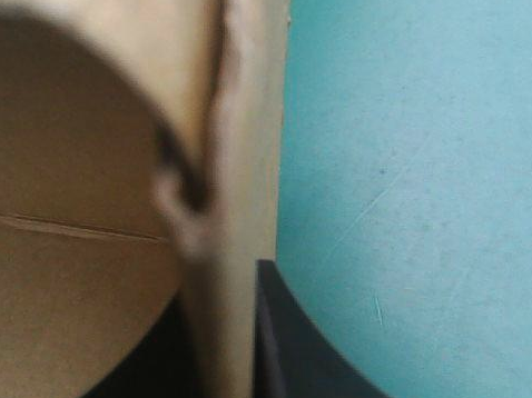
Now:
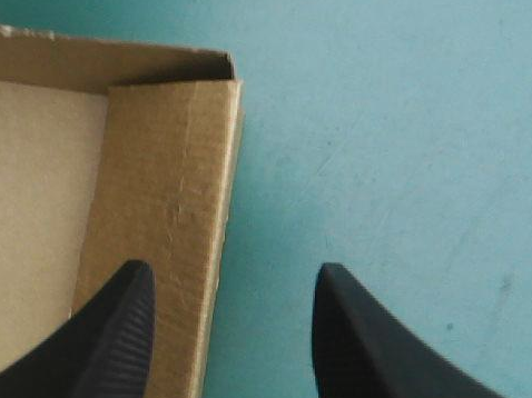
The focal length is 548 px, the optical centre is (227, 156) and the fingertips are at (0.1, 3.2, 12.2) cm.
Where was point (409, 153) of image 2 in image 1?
[496, 189]
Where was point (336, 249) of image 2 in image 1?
[390, 319]
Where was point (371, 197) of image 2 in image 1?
[441, 247]
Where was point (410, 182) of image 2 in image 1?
[499, 230]
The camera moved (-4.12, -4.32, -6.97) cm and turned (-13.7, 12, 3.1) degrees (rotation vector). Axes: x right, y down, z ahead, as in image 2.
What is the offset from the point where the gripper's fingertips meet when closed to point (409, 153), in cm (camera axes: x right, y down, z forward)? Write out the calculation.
Same point in image 1: (496, 189)
Lens distortion: small
With the camera's turn undone = (496, 189) rotated by (13.7, -12, -3.1) degrees = (366, 48)
Parallax in y = 48 - 153 = -105 px
Pixels from centre = 48 - 156 = -108 px
Depth = (focal length × move down - pixels from centre × move ahead) / parallax = (548 × (-4.32) - (-108) × (-6.97)) / (-105) = (-2367.36 - 752.76) / (-105) = -3120.12 / (-105) = 29.7 cm
Right of the camera = (x - centre x) × depth / focal length = (409 - 227) × 29.7 / 548 = 9.9 cm
Down from the camera = (y - centre y) × depth / focal length = (153 - 156) × 29.7 / 548 = -0.2 cm
Offset = (right, down, depth) - fingertips = (9.9, -0.2, 29.7) - (0.1, 3.2, 12.2) = (9.8, -3.4, 17.5) cm
Would closing now pinch that exact spot? no
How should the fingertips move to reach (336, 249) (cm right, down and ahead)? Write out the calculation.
Same point in image 1: (390, 319)
Lens distortion: small
With the camera's turn undone = (390, 319) rotated by (13.7, -12, -3.1) degrees = (271, 174)
Parallax in y = 174 - 249 = -75 px
Pixels from centre = 174 - 156 = 18 px
Depth = (focal length × move down - pixels from centre × move ahead) / parallax = (548 × (-4.32) - 18 × (-6.97)) / (-75) = (-2367.36 - (-125.46)) / (-75) = -2241.9 / (-75) = 29.9 cm
Right of the camera = (x - centre x) × depth / focal length = (336 - 227) × 29.9 / 548 = 5.9 cm
Down from the camera = (y - centre y) × depth / focal length = (249 - 156) × 29.9 / 548 = 5.1 cm
Offset = (right, down, depth) - fingertips = (5.9, 5.1, 29.9) - (0.1, 3.2, 12.2) = (5.8, 1.9, 17.7) cm
Would closing now pinch that exact spot? no
